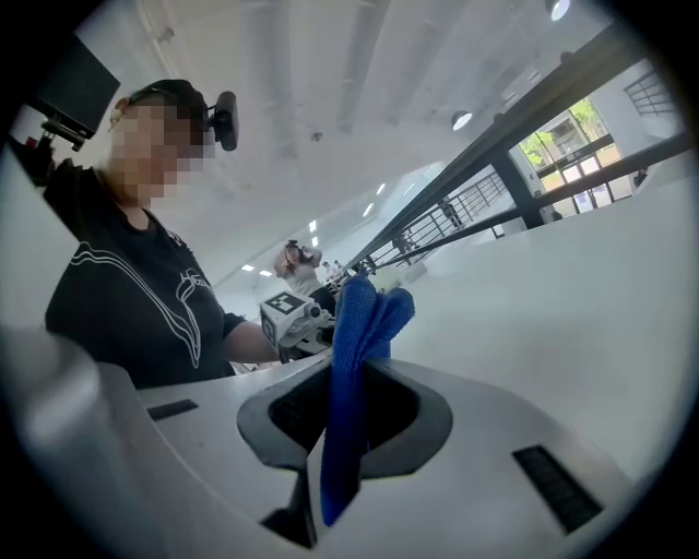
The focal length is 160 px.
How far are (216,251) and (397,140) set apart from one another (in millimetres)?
5024

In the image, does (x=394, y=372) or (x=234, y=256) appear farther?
(x=234, y=256)

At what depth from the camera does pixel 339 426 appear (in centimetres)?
7.9

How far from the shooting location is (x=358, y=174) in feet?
11.567

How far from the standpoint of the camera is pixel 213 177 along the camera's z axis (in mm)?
2137

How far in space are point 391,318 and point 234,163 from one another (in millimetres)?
3562

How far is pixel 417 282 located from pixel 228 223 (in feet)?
12.845

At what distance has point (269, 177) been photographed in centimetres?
286.5

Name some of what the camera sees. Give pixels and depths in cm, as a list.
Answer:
- cloth (356,361): 9.3 cm

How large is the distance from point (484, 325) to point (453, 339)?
4.5 centimetres

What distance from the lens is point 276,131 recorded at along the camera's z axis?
2207 mm

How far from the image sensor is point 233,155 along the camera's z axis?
2.057m

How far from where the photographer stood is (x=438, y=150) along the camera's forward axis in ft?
12.022

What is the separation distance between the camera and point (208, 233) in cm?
287.7

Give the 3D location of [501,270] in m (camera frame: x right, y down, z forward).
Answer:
(0.285, -0.012, 0.244)

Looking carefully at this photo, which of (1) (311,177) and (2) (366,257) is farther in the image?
(1) (311,177)

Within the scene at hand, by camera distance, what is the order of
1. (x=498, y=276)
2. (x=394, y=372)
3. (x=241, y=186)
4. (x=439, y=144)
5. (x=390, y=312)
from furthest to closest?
1. (x=439, y=144)
2. (x=241, y=186)
3. (x=498, y=276)
4. (x=390, y=312)
5. (x=394, y=372)

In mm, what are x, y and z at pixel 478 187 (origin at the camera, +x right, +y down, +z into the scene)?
(4143, -2865, 4099)
